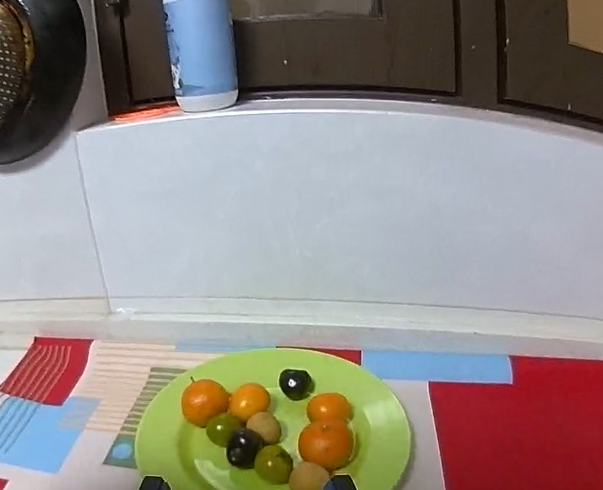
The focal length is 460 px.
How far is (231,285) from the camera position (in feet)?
1.494

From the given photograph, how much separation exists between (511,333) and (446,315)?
0.072 metres

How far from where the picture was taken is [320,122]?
39.2cm

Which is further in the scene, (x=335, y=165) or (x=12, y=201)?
(x=12, y=201)

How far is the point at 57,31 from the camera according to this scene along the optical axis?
0.342 m

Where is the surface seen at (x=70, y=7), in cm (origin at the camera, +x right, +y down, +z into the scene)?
(-19.3, -23.2, 34.5)

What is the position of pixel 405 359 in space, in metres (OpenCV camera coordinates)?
(0.103, 0.108, 0.434)

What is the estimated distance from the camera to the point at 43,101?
1.194 ft

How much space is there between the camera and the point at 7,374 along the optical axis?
1.349ft

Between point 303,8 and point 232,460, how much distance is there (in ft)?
1.398

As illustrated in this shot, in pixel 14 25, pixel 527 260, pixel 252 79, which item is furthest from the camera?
pixel 252 79

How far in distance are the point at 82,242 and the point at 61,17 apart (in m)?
0.237

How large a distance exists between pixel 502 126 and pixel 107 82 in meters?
0.392

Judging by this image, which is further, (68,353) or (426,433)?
(68,353)

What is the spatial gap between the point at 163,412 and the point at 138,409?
4.3 cm

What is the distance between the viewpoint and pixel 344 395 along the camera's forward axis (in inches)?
15.16

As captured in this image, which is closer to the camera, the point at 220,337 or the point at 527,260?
the point at 527,260

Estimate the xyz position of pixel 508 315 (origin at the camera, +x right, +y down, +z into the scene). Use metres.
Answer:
(0.213, 0.061, 0.437)

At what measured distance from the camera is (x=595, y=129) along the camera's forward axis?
0.419 m

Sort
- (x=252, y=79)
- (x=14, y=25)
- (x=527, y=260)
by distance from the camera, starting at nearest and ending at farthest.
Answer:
(x=14, y=25), (x=527, y=260), (x=252, y=79)

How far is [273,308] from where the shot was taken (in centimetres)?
45.8

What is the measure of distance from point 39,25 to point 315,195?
0.969ft

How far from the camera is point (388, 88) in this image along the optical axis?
44.0cm
